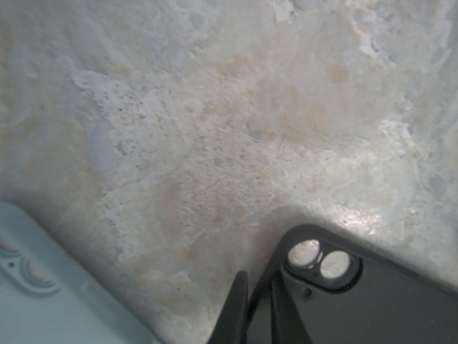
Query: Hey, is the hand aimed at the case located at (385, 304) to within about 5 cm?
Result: no
